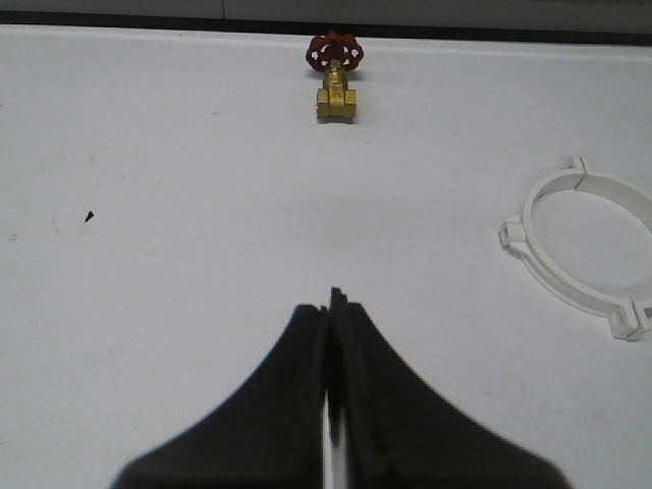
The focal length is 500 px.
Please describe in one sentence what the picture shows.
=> The picture shows a pale work surface with a brass valve near the far edge, a white ring-shaped object at the right, and a dark, blurred gripper in the foreground.
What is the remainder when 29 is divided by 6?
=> The remainder is 5.
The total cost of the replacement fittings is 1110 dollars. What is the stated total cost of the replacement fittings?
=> 1110 dollars
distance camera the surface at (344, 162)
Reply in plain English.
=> 16.6 inches or so.
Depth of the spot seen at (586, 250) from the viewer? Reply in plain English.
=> About 15.2 inches from the camera.
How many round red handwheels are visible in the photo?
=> One handwheel
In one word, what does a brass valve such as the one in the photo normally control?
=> Flow
